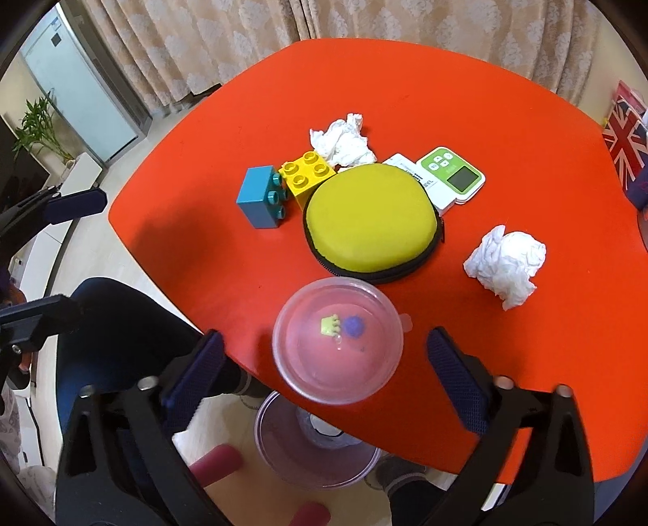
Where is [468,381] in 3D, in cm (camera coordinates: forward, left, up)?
(6.9, -5.0, -4.1)

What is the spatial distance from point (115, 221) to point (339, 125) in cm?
28.3

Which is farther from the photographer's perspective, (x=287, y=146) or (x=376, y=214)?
(x=287, y=146)

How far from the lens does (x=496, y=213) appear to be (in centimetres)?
14.5

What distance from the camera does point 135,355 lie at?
7.61 inches

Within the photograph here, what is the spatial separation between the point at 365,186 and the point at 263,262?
0.265 feet

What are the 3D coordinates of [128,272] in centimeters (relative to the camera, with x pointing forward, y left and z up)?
(85.7, 87.1, -4.4)

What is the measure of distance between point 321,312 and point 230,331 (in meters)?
0.06

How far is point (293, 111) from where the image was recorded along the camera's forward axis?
0.23m

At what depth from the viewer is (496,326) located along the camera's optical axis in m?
0.12

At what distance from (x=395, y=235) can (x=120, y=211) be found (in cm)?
31.7

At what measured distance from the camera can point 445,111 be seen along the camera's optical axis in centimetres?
19.8

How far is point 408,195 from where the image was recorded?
0.427ft

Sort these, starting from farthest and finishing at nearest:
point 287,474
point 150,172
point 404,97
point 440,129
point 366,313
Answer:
point 287,474, point 150,172, point 404,97, point 440,129, point 366,313

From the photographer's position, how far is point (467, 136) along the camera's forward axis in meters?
0.18

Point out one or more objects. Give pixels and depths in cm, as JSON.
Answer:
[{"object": "tissue", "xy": [506, 263], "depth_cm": 10.7}, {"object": "tub", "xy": [338, 340], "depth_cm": 12.9}]

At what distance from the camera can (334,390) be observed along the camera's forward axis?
10.4cm
